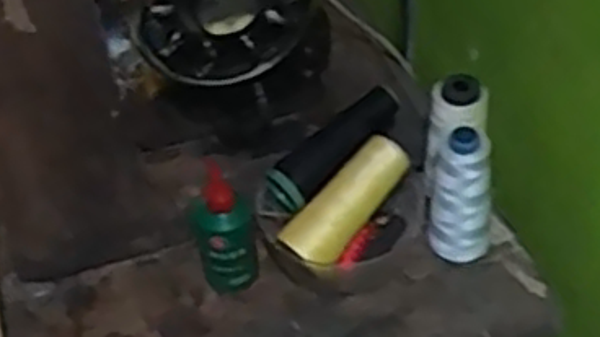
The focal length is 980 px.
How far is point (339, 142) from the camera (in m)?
0.714
